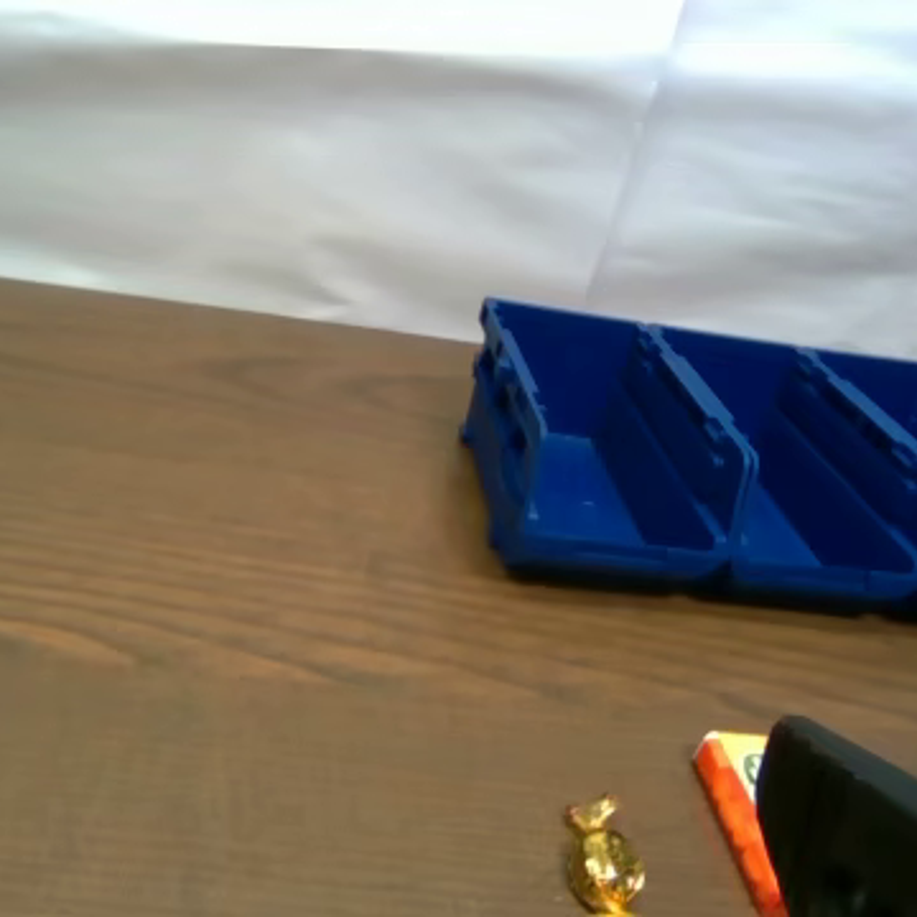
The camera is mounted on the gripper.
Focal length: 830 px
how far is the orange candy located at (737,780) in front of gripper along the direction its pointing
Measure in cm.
15.2
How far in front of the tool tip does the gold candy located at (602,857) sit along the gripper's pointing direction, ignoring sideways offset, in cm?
11.3
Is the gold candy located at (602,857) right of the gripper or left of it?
right
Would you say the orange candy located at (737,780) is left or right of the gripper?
right
